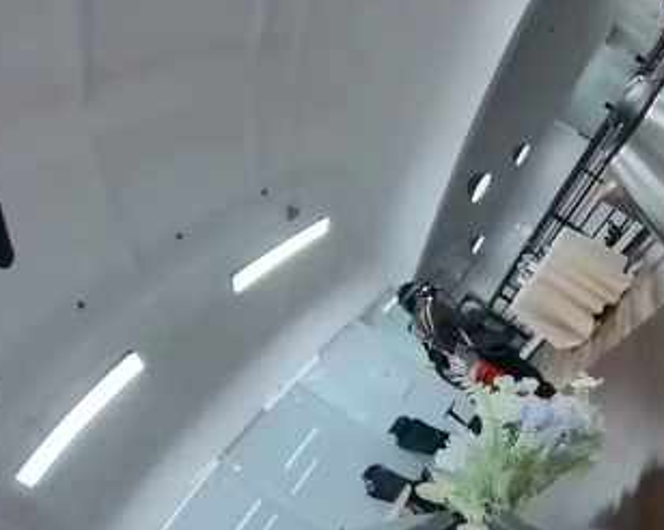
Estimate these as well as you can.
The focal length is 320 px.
Does pixel (169, 352) or pixel (574, 141) sit farther from the camera?
pixel (574, 141)
Measure pixel (574, 141) to pixel (296, 285), straight line. [metres] Digits only.
6.67
I'd like the distance from the camera to pixel (583, 74). [metres] Digits only.
5.26
Tell me how far into the scene pixel (296, 285) sits, measured from the camera. [metres] Digits only.
4.06
Say which is more distant from the camera: pixel (333, 459) or pixel (361, 126).
pixel (361, 126)
Camera distance of pixel (371, 459)? [metres] Digits only.
2.72
What is the distance between pixel (371, 459) and pixel (361, 126), measured point to point? [metres] Digits only.
3.46
